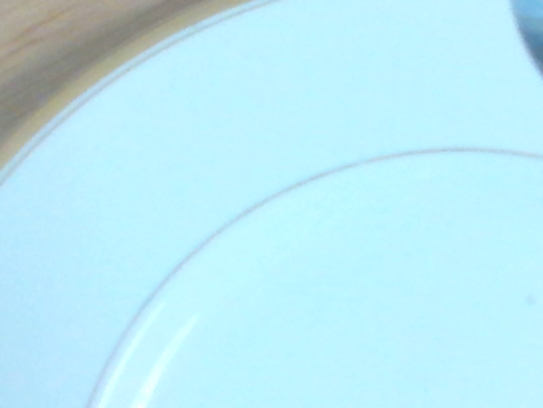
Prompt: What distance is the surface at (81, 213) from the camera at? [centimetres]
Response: About 25.2 centimetres

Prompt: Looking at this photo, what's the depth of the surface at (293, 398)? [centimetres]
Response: About 25.4 centimetres

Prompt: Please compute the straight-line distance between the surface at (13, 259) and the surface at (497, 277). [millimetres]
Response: About 101 millimetres

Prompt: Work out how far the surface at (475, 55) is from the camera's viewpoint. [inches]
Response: About 10.3 inches

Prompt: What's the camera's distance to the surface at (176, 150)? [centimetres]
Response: About 25.5 centimetres

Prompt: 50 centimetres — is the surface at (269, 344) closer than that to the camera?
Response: Yes

